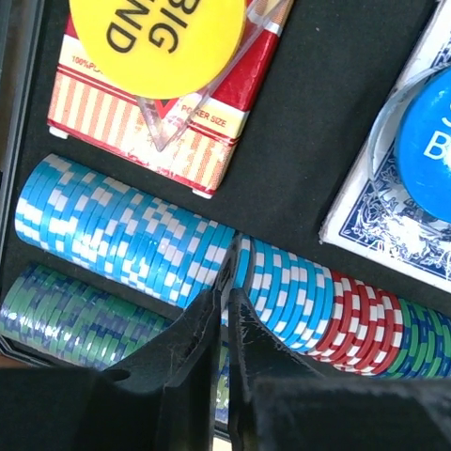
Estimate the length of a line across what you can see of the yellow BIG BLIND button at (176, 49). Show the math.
Real size: about 4.4 cm
Opposite edges: (85, 49), (237, 49)
Size in the image = 237 - 85 = 152 px
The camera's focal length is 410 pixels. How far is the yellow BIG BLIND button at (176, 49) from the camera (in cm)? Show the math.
Distance = focal length * real size / size in the image = 410 * 4.4 / 152 = 11.9 cm
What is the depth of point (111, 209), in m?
0.148
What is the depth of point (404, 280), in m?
0.157
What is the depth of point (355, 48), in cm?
12.9
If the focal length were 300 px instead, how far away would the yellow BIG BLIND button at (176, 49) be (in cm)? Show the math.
Distance = focal length * real size / size in the image = 300 * 4.4 / 152 = 8.7 cm
